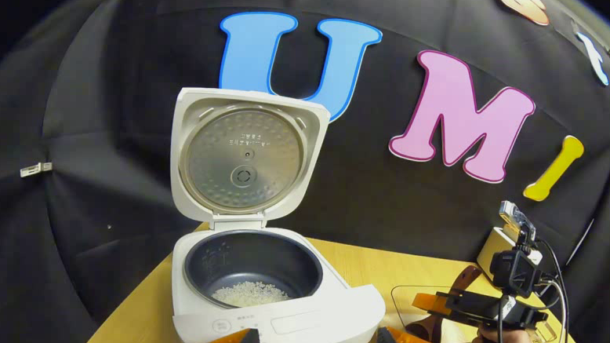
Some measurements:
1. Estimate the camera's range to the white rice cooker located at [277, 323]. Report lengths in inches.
It's roughly 7.2 inches from the lens.
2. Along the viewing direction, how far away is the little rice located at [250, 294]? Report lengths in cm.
That's 38.5 centimeters.
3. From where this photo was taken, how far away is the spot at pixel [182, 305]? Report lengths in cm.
Depth: 21.7 centimeters.
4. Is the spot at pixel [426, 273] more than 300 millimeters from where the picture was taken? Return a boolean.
True
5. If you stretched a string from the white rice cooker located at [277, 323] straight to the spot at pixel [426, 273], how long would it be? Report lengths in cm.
Close to 61.2 centimeters.
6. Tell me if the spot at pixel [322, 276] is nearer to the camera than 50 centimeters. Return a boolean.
True
